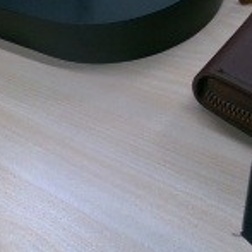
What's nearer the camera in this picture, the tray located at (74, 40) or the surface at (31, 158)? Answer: The surface at (31, 158) is nearer.
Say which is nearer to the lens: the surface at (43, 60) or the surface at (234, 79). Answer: I'd say the surface at (234, 79).
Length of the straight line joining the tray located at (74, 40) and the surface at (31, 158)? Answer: Close to 0.077 m.
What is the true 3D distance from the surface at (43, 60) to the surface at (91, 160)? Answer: Estimated: 0.088 m.
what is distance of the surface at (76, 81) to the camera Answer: Maybe 0.226 m.
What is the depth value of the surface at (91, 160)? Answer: 0.188 m from the camera.
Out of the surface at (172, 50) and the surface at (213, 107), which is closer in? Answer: The surface at (213, 107) is in front.
